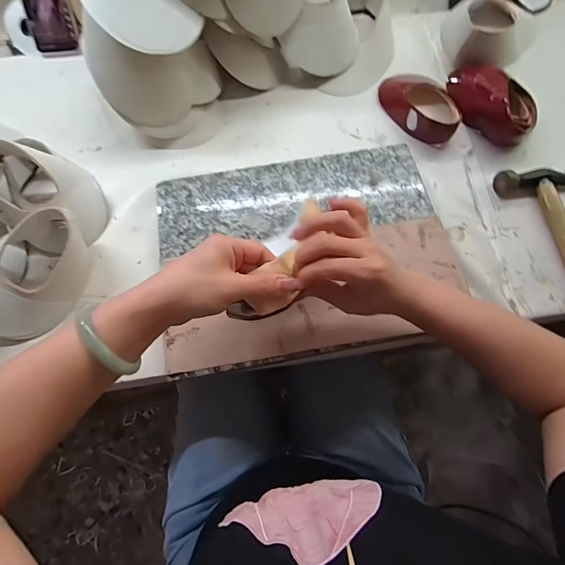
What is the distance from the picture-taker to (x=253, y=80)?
0.55 m

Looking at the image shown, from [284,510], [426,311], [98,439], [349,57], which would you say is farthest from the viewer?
[98,439]

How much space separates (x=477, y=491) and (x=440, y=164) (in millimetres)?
1045

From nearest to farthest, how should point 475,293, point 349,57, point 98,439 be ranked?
point 475,293
point 349,57
point 98,439

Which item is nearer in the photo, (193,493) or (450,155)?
(193,493)

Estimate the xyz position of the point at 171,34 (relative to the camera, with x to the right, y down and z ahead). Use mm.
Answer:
(-152, -338, 432)

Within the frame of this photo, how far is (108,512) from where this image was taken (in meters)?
0.98

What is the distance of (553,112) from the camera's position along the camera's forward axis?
2.258 feet

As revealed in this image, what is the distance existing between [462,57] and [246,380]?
0.66 meters

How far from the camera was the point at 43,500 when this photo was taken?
966mm

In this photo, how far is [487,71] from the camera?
529mm

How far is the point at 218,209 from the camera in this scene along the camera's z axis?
0.46 meters

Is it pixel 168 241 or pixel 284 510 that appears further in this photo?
pixel 168 241

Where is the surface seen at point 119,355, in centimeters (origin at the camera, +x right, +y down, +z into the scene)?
(-12.7, 5.6, 25.9)

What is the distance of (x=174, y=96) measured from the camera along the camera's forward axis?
0.49 metres

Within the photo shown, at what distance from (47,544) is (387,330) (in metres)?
1.16

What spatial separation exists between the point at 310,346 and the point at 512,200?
14.91 inches

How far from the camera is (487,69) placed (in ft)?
1.74

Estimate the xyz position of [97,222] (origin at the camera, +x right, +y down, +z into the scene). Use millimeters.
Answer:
(-264, -87, 465)

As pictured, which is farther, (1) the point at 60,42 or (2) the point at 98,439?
(2) the point at 98,439

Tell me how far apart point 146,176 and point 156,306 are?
0.33 m

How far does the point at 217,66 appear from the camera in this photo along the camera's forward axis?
0.53 metres

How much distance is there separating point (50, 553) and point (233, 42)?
133.0 centimetres
